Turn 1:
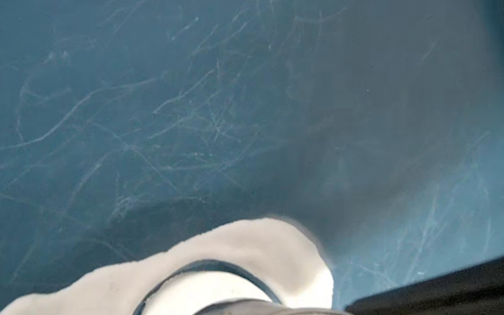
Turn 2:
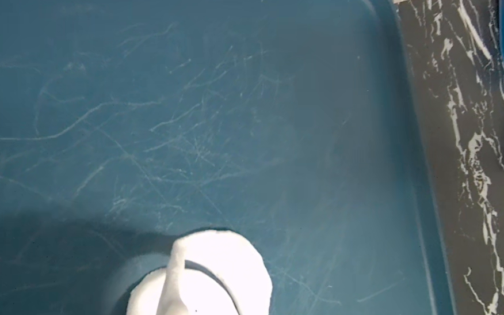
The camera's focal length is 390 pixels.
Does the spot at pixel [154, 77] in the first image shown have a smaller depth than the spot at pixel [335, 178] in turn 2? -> yes
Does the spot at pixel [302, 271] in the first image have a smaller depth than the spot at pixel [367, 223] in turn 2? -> yes
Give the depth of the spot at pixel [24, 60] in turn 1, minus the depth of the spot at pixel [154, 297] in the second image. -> -2.4 cm
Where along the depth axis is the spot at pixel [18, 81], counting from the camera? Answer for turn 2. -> roughly 13.6 cm
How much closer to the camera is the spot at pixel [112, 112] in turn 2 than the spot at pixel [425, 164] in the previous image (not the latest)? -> 2.7 cm
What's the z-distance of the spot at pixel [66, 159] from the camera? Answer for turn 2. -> roughly 14.2 cm
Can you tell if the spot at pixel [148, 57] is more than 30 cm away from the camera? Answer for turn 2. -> no
